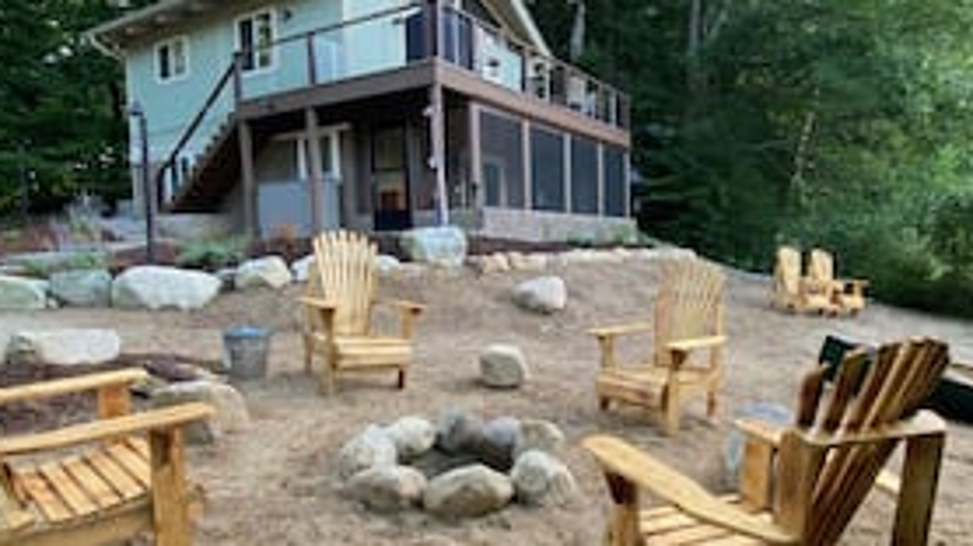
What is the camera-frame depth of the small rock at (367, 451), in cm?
347.9
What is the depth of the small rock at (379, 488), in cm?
313.4
